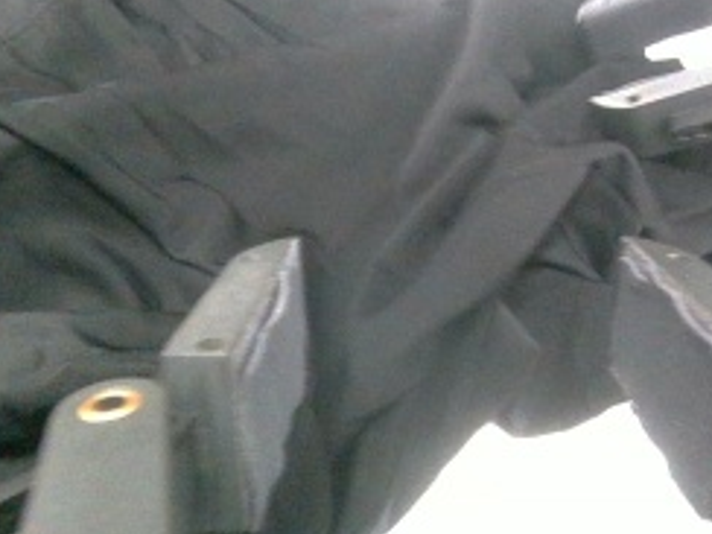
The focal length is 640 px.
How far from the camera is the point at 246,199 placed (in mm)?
166

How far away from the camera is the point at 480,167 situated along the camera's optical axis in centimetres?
17.9

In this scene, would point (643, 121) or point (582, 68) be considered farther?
point (582, 68)

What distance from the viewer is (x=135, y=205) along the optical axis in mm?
146

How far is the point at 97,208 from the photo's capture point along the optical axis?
15.0 cm

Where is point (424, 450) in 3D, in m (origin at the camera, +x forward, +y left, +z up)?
(0.143, -0.016, -0.041)

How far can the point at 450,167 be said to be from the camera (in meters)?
0.179

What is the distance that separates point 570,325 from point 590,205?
0.035m

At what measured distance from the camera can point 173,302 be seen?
0.139 meters

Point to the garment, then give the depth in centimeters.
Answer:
(71, 161), 14.8 centimeters

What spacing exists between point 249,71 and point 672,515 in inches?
6.48

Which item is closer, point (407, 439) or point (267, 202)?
point (407, 439)

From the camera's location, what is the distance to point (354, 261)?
0.163 meters

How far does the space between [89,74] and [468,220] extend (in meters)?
0.118

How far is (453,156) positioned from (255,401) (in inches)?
4.83

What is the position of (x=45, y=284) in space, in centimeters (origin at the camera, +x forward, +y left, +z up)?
(14.0, 6.6, -0.4)

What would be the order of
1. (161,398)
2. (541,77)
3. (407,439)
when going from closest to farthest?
(161,398) → (407,439) → (541,77)

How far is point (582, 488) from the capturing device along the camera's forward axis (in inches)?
6.16
